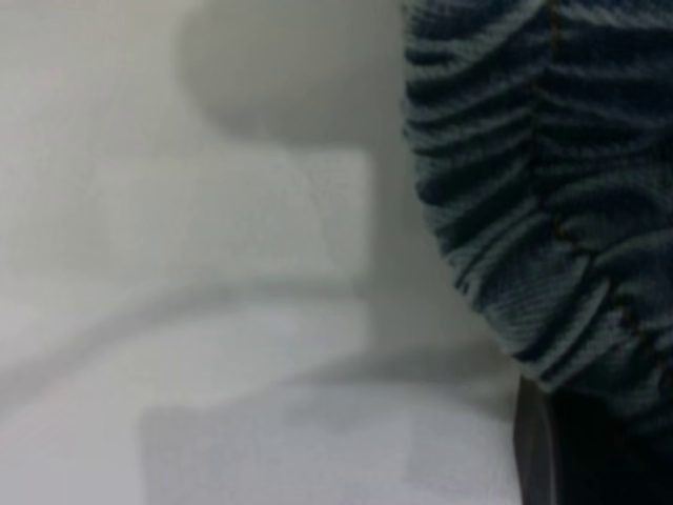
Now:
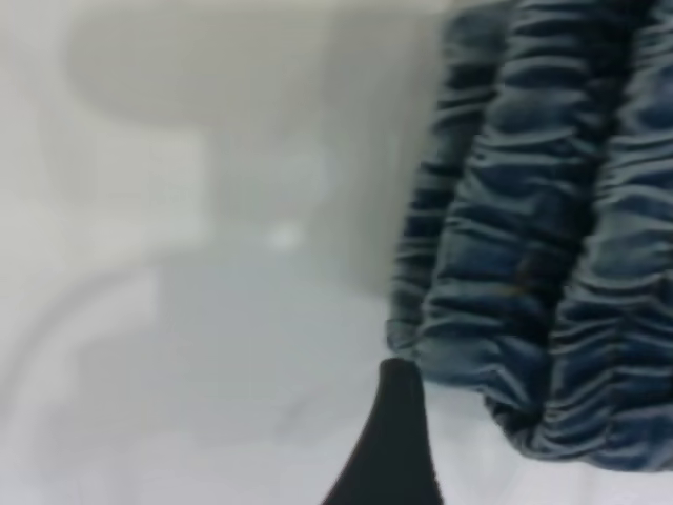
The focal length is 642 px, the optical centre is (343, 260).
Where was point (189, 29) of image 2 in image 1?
out of view
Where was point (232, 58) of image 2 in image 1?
out of view
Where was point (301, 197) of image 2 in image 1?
out of view
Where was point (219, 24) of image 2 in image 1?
out of view
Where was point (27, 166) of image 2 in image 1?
out of view
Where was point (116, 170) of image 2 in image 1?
out of view
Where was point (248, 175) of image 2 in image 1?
out of view
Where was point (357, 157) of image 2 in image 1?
out of view
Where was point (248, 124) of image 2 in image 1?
out of view
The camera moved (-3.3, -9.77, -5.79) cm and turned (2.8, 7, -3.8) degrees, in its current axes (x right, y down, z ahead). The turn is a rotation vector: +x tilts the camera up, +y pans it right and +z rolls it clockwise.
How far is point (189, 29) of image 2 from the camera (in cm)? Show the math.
In image 1: out of view, so can't triangulate
Depth ≈ 24.8 cm
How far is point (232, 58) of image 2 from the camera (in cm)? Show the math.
In image 1: out of view, so can't triangulate
Depth ≈ 25.1 cm
